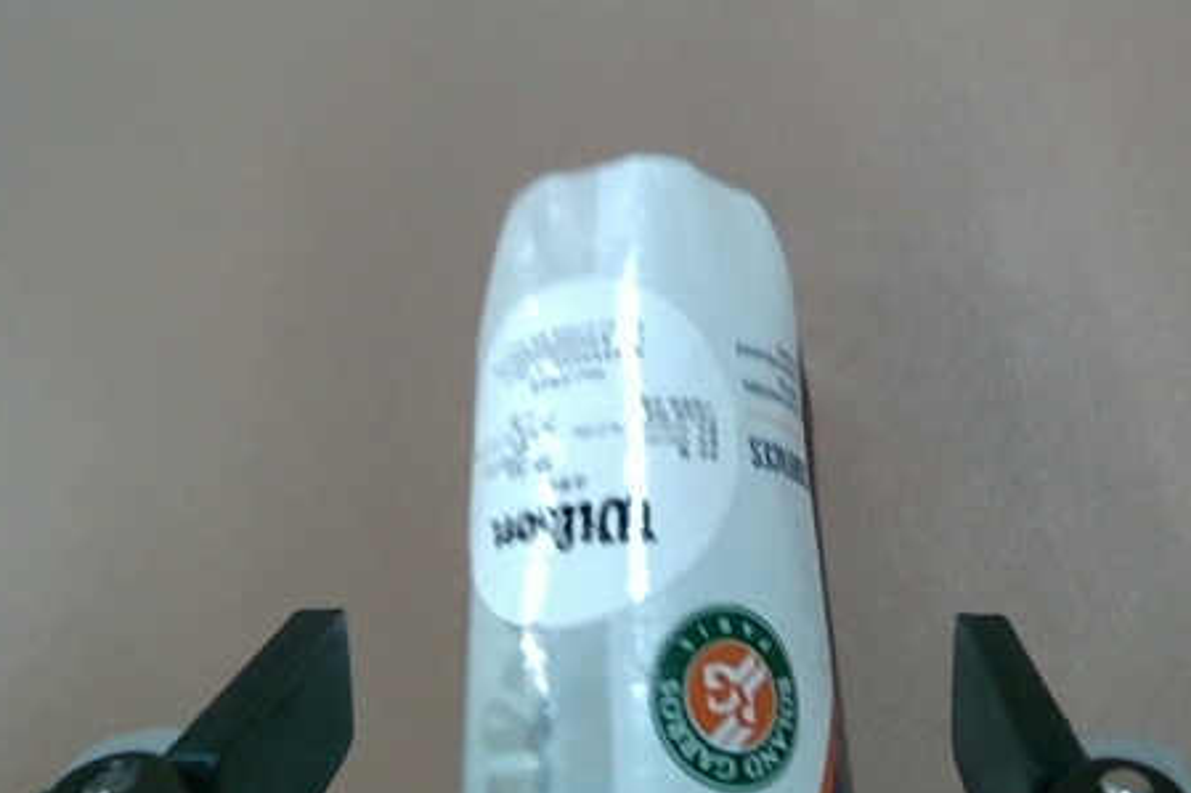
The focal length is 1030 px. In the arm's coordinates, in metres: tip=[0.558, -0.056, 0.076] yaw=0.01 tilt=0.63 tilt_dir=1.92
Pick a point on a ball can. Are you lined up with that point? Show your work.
Ball can: pixel (648, 542)
Going straight down, the gripper lands at: (652, 673)
Offset right in the image: about 0.005 m
Offset up in the image: about 0.016 m
Image right, in the arm's axes = (cos(yaw), sin(yaw)) = (cos(0.01), sin(0.01)) = (1.000, 0.010)
Image up, in the arm's axes = (-sin(yaw), cos(yaw)) = (-0.010, 1.000)
Move = offset right * image right + offset up * image up = 0.005 * (1.000, 0.010) + 0.016 * (-0.010, 1.000) = (0.005, 0.016) m
Target = tip + move = (0.558, -0.056) + (0.005, 0.016) = (0.563, -0.040) m
Length of the move = sqrt(0.005^2 + 0.016^2) = 0.017 m
Lined up (within 0.02 m)? 0.017 < 0.02, so yes
